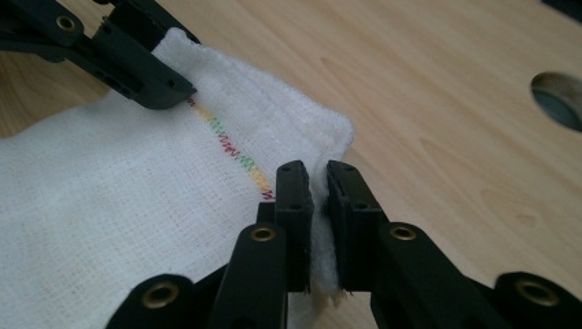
Q: How far do you reckon the point at 95,37 is from the point at 238,162? In m, please.
A: 0.067 m.
Q: Depth of the point at 95,37 from the viewer? In m, please.
A: 0.104 m.
Q: Please identify which of the point at 293,181 and the point at 409,196 is nearest the camera.
A: The point at 293,181.
Q: Give the depth of the point at 238,162 relative to the camera. In m, please.
A: 0.121 m.
